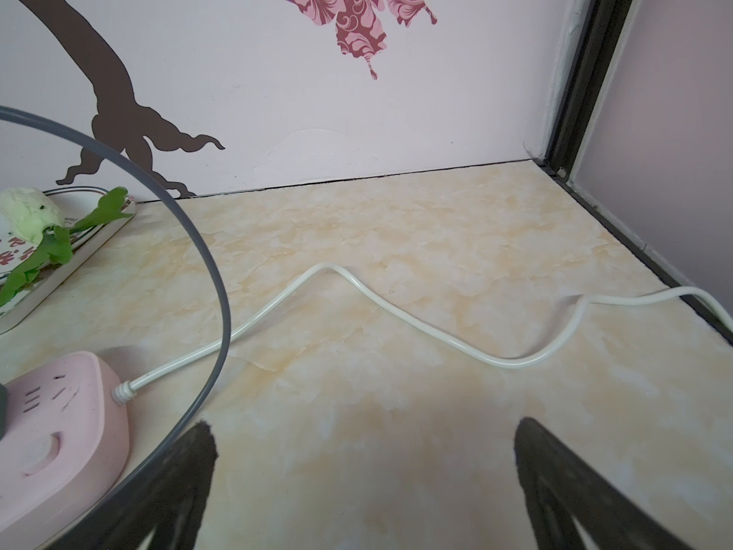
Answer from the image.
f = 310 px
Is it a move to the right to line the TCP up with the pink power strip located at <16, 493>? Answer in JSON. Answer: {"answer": false}
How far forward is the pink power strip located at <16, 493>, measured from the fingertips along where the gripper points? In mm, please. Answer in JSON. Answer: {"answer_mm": 25}
